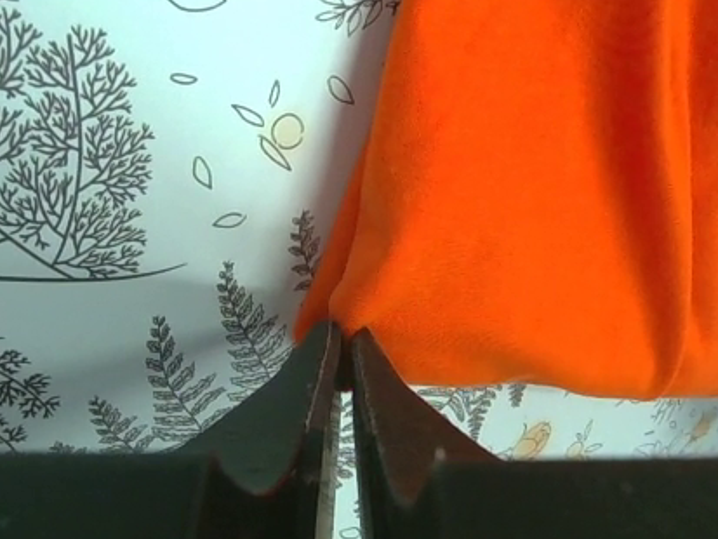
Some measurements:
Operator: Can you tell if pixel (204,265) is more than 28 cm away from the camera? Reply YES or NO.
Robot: NO
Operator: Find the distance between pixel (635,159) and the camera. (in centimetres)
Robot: Pixel (635,159) has a depth from the camera of 16.3 cm.
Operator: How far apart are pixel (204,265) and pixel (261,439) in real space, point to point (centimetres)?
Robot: From pixel (204,265) to pixel (261,439) it is 6.2 cm.
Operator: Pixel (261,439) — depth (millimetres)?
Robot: From where the picture was taken, pixel (261,439) is about 85 mm away.
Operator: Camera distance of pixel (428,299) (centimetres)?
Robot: Along the camera's viewing axis, pixel (428,299) is 15.0 cm out.
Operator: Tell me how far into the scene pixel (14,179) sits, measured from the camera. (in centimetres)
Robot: From the lens, pixel (14,179) is about 11.2 cm away.
